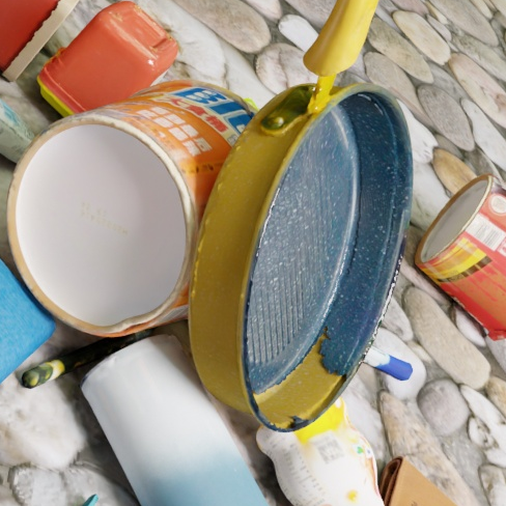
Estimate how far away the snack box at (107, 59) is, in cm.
70.5
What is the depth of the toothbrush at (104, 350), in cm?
60.1
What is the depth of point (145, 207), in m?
0.498
